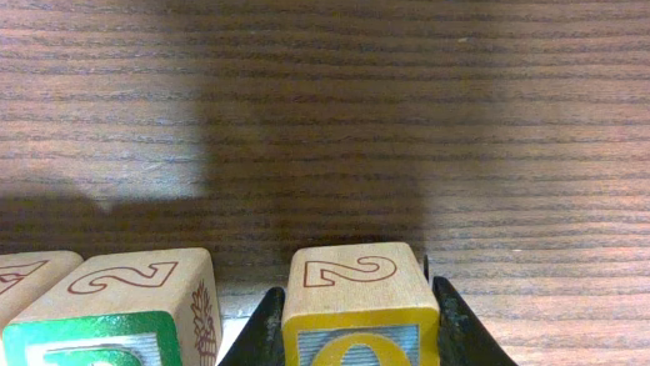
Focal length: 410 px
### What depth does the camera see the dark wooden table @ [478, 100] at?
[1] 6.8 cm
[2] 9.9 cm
2

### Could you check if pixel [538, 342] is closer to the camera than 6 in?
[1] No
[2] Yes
2

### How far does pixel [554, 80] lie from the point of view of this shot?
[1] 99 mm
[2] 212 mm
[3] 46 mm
1

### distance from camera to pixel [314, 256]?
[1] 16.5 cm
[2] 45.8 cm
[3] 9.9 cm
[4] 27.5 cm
3

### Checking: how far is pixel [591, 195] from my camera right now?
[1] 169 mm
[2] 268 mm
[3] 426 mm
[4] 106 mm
4

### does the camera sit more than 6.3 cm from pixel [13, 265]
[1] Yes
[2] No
1

